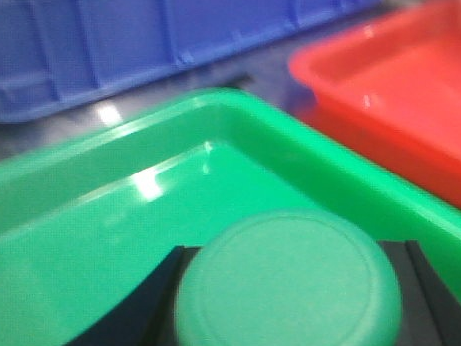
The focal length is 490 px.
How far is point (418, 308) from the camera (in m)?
0.09
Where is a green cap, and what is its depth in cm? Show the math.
Pixel: (287, 310)
Edge pixels: (174, 312), (401, 312)
Size in pixels = 401 - 174 = 227 px
Real size ≈ 3.5 cm
Distance from the camera = focal length · real size / size in pixels = 490 · 3.5 / 227 = 7.6 cm
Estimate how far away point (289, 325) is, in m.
0.07
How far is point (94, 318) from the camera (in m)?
0.22
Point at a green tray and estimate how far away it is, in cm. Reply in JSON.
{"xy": [107, 225], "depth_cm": 26.7}
